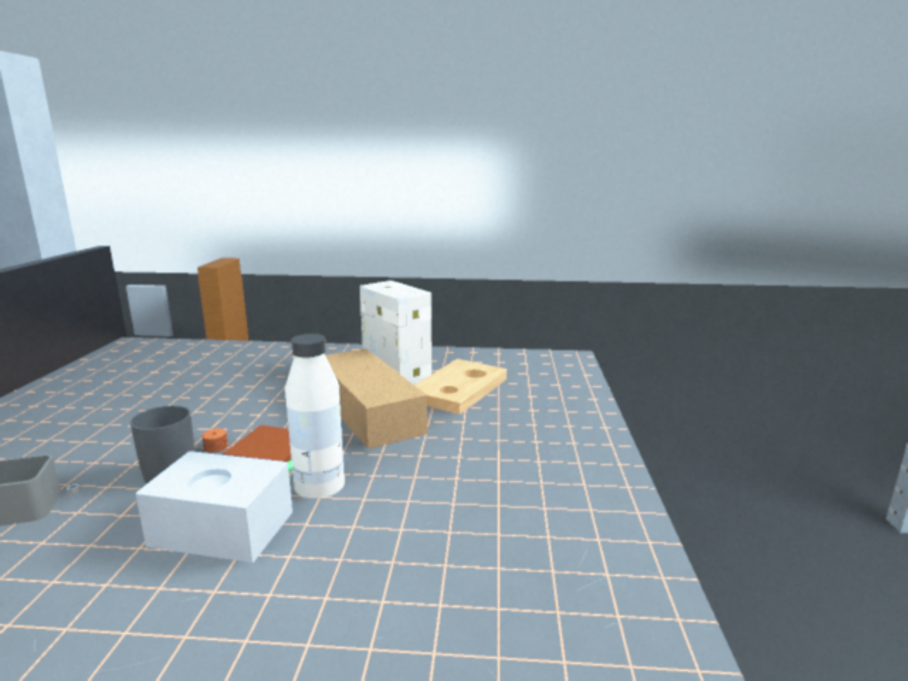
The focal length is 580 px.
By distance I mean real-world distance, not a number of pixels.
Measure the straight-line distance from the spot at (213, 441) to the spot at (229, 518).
0.19 m.
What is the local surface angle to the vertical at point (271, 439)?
90°.
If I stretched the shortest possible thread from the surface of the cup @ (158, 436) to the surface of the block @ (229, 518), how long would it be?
0.04 m.
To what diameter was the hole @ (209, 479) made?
0.03 m.
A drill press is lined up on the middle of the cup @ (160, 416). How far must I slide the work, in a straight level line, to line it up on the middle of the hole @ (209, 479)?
0.13 m.
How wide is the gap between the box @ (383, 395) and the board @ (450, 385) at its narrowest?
0.02 m.
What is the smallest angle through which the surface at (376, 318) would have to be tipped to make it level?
90°.
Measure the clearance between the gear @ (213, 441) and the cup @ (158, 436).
0.02 m.
